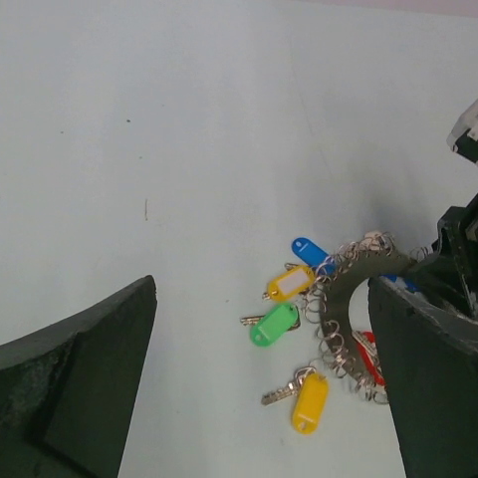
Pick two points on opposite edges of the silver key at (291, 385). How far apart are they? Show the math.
Physical size ≈ 5.2 cm
Opposite edges: (266, 404), (315, 368)
Size in the image = sqrt((315 - 266)^2 + (404 - 368)^2) = 61 px
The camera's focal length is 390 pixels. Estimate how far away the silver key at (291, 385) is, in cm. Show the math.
Distance from the camera = focal length * physical size / size in the image = 390 * 5.2 / 61 = 33.2 cm
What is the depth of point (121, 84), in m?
0.470
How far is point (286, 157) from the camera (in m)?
0.451
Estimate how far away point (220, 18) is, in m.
0.556
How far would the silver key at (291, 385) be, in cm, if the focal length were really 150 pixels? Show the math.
Distance from the camera = focal length * physical size / size in the image = 150 * 5.2 / 61 = 12.8 cm
